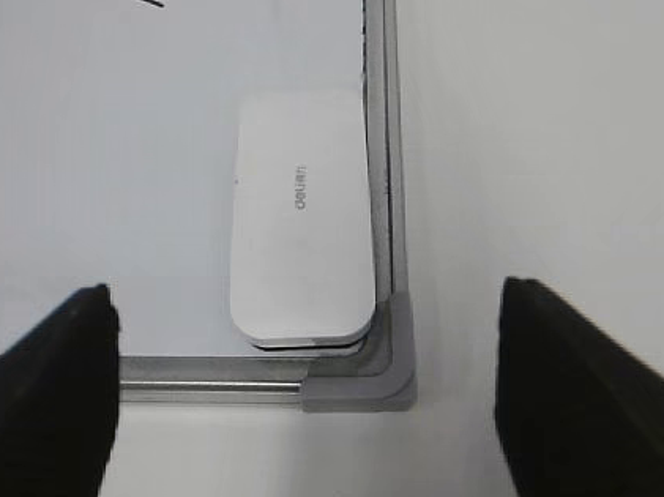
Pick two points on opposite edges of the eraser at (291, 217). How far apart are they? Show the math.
Physical size: about 6.2 cm
Edges: (232, 221), (369, 214)
Size in pixels = sqrt((369 - 232)^2 + (221 - 214)^2) = 137 px
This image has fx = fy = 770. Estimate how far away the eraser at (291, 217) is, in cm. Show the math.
Distance = focal length * physical size / size in pixels = 770 * 6.2 / 137 = 34.8 cm
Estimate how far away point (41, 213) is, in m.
0.386
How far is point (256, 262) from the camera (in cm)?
34.2
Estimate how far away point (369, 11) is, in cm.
45.1
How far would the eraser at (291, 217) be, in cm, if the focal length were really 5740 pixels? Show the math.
Distance = focal length * physical size / size in pixels = 5740 * 6.2 / 137 = 259.8 cm
